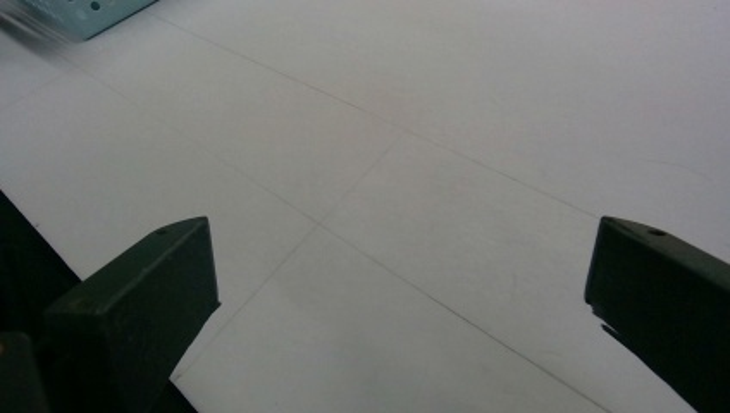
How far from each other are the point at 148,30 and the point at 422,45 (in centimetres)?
27.2

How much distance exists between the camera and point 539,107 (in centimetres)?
26.2

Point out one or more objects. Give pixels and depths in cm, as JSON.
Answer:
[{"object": "basket", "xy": [78, 18], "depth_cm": 35.1}]

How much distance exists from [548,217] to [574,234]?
1.6cm

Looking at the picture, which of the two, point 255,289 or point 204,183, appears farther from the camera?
point 204,183

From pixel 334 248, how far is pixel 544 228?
11.9 cm

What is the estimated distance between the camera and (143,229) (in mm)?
233

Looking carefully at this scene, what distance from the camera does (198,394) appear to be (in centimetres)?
17.6

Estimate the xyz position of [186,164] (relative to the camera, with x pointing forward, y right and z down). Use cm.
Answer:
(26.1, -12.4, -2.9)

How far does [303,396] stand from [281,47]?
284mm

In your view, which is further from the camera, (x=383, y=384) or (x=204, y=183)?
(x=204, y=183)

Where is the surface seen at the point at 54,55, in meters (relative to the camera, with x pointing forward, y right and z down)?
(0.356, -0.297, -0.144)

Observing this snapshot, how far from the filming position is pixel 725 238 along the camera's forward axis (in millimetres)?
197

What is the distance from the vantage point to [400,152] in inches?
9.85

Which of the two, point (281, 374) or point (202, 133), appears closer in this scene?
point (281, 374)

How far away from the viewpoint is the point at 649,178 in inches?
8.73

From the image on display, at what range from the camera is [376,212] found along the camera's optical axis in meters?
0.23

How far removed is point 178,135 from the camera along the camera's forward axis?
279mm
